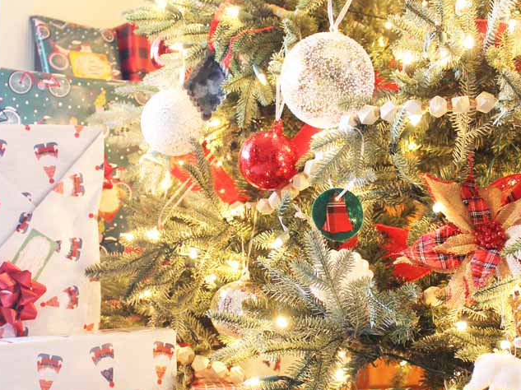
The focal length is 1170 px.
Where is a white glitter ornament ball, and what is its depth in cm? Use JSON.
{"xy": [324, 76], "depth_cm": 136.2}
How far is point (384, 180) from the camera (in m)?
1.421
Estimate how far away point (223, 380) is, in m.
1.512
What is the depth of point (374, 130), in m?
1.360
